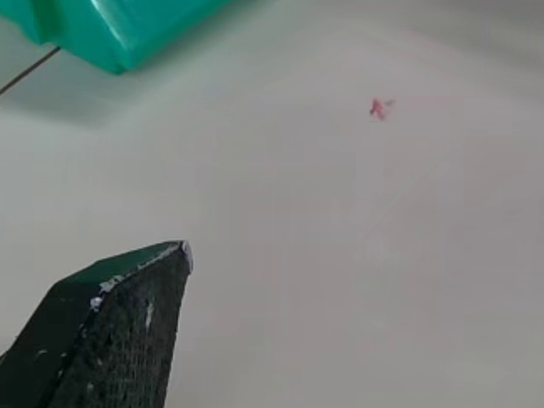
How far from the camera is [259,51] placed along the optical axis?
288 millimetres

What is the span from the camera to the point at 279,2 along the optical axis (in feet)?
1.020

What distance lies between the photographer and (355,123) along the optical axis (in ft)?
0.839

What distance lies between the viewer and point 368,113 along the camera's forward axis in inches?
10.21

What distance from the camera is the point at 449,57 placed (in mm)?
281

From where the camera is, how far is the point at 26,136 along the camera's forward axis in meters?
0.255

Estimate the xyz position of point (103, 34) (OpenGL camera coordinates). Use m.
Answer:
(-0.059, 0.060, -0.243)

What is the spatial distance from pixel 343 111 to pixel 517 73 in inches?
3.15

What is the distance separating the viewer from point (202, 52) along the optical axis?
287mm

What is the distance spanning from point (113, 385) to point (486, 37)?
10.27 inches

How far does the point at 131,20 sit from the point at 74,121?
0.148 feet

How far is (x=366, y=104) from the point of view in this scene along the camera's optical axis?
0.262m

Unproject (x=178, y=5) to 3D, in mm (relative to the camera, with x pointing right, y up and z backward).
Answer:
(-34, 74, -255)

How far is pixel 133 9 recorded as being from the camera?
0.243 meters

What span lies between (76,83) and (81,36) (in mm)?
24

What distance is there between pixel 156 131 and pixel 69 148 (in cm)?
3.1

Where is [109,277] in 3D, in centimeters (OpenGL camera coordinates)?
(-1.9, -0.9, -8.0)
